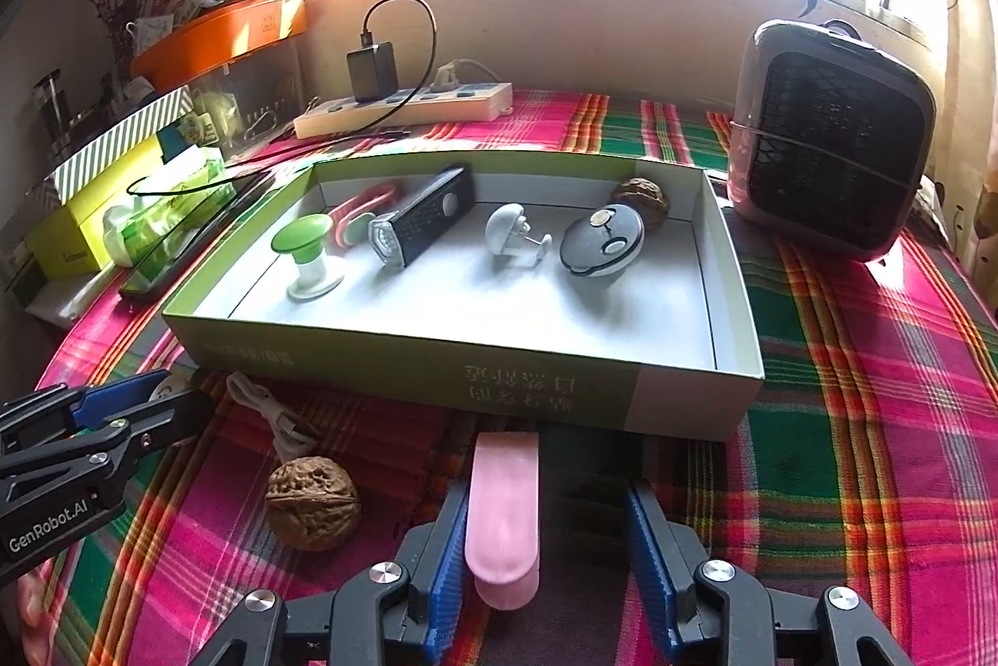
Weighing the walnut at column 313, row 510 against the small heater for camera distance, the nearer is the walnut.
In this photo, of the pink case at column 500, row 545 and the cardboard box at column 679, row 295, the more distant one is the cardboard box.
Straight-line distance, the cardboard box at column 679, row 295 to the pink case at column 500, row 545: 0.14 metres.
